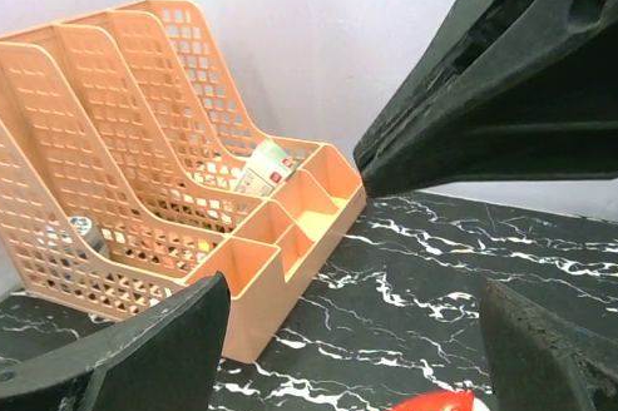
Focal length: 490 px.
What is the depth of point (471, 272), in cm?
59.6
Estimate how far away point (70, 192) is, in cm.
58.4
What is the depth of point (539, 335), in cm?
10.0
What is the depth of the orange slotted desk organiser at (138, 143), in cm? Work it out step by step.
Actual size ≈ 37.3 cm
Edge pixels: (26, 286), (232, 82)
Size in pixels = √((232 - 26)² + (286 - 82)²) = 290 px
Depth = focal length · actual size / size in pixels = 490 · 37.3 / 290 = 63.0 cm
